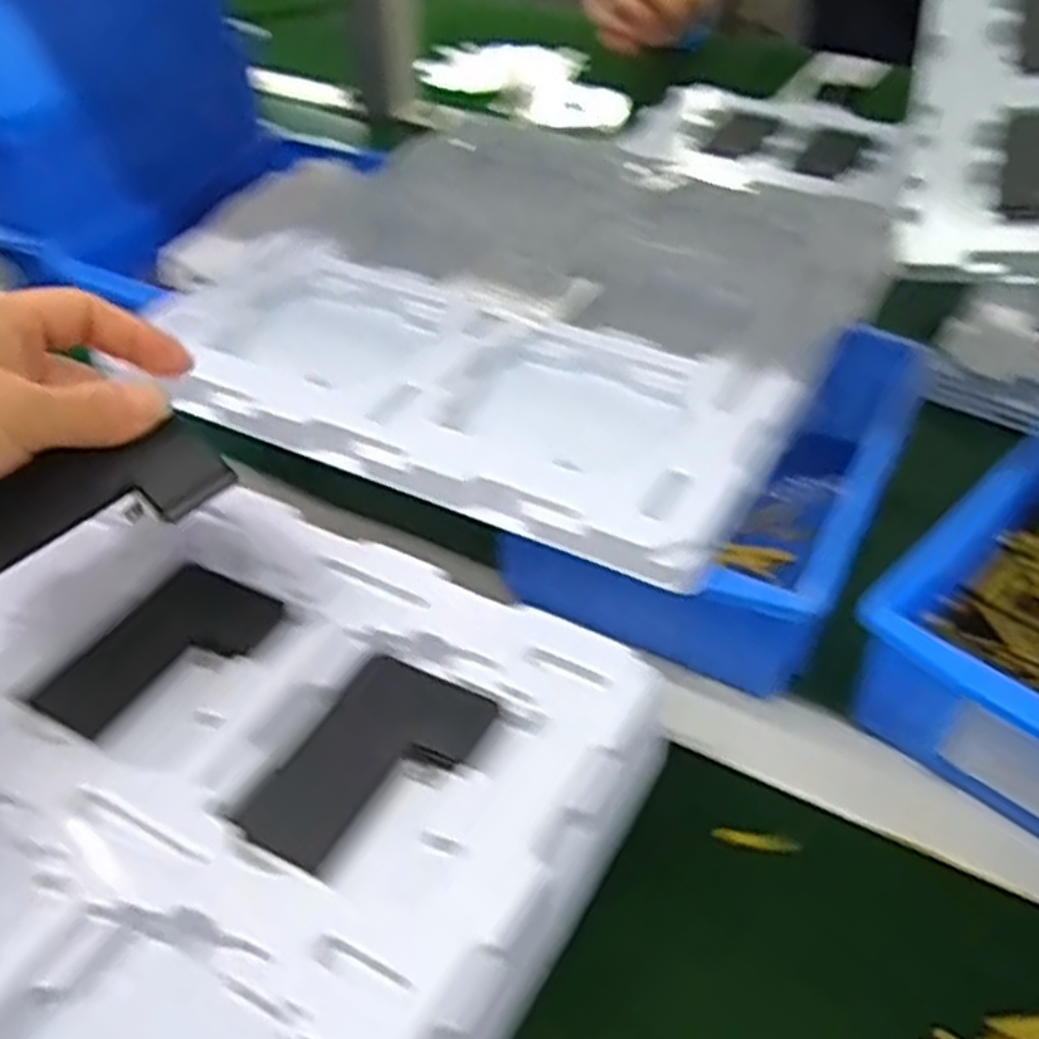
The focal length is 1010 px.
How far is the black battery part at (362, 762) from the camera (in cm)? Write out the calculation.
Edges: (444, 679), (283, 860)
True span ≈ 8.0 cm
Span in pixels = √((444 − 283)² + (860 − 679)²) = 242 px
Depth = focal length × true span / span in pixels = 1010 × 8.0 / 242 = 33.4 cm
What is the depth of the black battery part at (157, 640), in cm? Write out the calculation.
Edges: (72, 731), (244, 585)
True span ≈ 8.2 cm
Span in pixels = √((244 − 72)² + (731 − 585)²) = 226 px
Depth = focal length × true span / span in pixels = 1010 × 8.2 / 226 = 36.6 cm
